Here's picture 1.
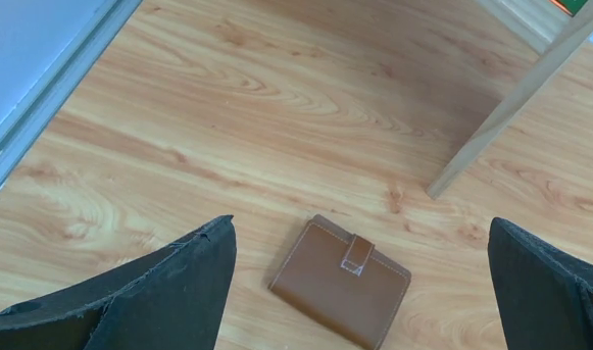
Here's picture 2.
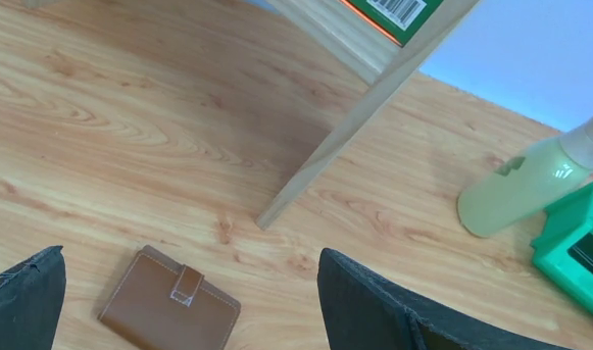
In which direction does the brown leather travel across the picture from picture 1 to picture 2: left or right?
left
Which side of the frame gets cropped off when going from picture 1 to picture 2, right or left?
left
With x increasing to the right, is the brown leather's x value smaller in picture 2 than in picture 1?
yes
